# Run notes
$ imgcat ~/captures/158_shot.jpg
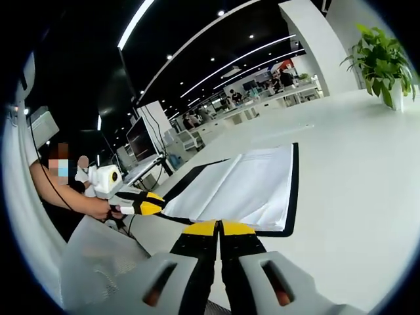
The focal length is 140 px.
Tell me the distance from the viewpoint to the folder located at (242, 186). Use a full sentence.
The folder located at (242, 186) lies at roughly 31.1 centimeters from the camera.
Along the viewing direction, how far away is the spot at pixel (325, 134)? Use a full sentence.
The spot at pixel (325, 134) lies at roughly 32.7 centimeters from the camera.
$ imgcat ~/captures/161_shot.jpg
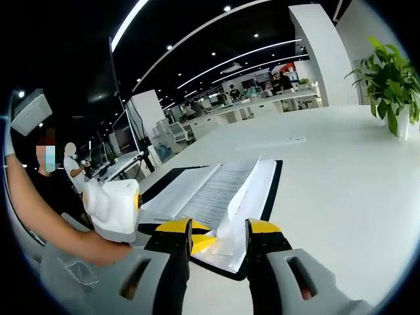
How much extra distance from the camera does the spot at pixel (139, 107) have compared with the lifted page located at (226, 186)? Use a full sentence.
From the camera, the spot at pixel (139, 107) is more distant than the lifted page located at (226, 186) by 366.6 centimeters.
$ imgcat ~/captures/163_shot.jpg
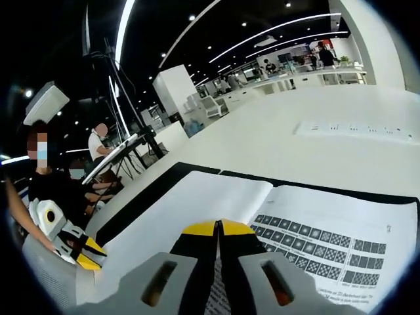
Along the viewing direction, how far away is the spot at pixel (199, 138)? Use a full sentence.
The spot at pixel (199, 138) is at a depth of 50.1 centimeters.
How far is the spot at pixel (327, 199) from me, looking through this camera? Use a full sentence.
The camera sees the spot at pixel (327, 199) at a depth of 8.4 centimeters.
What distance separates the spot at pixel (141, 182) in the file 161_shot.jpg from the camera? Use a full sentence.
The spot at pixel (141, 182) in the file 161_shot.jpg appears at a camera distance of 65.6 centimeters.
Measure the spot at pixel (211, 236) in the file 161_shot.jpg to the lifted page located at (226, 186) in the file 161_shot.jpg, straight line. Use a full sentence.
As the crow flies, the spot at pixel (211, 236) in the file 161_shot.jpg to the lifted page located at (226, 186) in the file 161_shot.jpg is 14.1 centimeters.
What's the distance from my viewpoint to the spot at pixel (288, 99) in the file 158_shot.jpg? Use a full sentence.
Along the camera's viewing axis, the spot at pixel (288, 99) in the file 158_shot.jpg is 359.2 centimeters out.
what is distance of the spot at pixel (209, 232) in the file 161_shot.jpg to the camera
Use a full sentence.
The camera is separated from the spot at pixel (209, 232) in the file 161_shot.jpg by 21.5 centimeters.
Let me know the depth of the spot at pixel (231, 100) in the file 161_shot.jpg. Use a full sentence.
The camera sees the spot at pixel (231, 100) in the file 161_shot.jpg at a depth of 521.1 centimeters.
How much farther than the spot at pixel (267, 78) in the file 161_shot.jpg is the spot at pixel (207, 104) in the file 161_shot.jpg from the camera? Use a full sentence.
The distance from the camera to the spot at pixel (207, 104) in the file 161_shot.jpg exceeds that to the spot at pixel (267, 78) in the file 161_shot.jpg by 121.2 centimeters.
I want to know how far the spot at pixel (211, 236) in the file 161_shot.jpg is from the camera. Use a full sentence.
Judging by eye, the spot at pixel (211, 236) in the file 161_shot.jpg is 20.6 centimeters from the camera.
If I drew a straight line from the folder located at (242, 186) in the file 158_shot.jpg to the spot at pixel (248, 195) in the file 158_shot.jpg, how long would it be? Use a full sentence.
The distance of the folder located at (242, 186) in the file 158_shot.jpg from the spot at pixel (248, 195) in the file 158_shot.jpg is about 4.2 centimeters.
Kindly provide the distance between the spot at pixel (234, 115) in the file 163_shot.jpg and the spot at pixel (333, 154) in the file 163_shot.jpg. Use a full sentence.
Taking depth into account, the spot at pixel (234, 115) in the file 163_shot.jpg and the spot at pixel (333, 154) in the file 163_shot.jpg are 49.5 centimeters apart.
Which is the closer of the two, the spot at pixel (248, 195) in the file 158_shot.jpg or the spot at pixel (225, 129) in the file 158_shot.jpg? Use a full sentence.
Weighing the spot at pixel (248, 195) in the file 158_shot.jpg against the spot at pixel (225, 129) in the file 158_shot.jpg for camera distance, the nearer is the spot at pixel (248, 195) in the file 158_shot.jpg.
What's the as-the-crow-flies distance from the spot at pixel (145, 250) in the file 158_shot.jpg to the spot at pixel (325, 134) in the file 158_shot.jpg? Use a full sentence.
The estimated distance from the spot at pixel (325, 134) in the file 158_shot.jpg to the spot at pixel (145, 250) in the file 158_shot.jpg is 60.8 centimeters.
